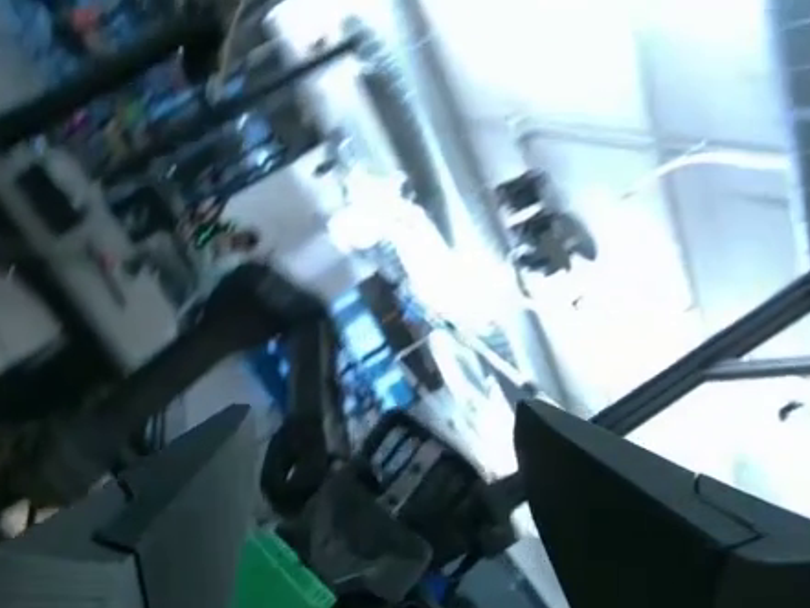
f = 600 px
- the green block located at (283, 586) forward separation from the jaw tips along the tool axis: 0.07 meters.
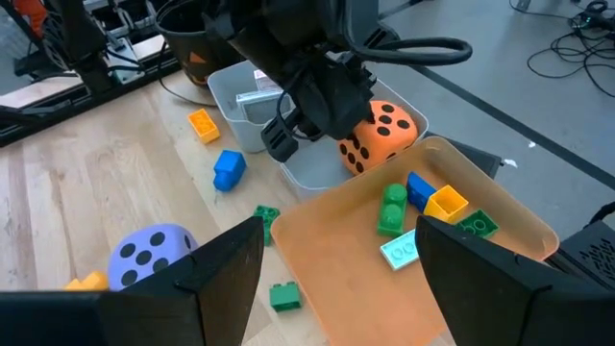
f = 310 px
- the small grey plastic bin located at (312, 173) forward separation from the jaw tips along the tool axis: 0.35 meters.
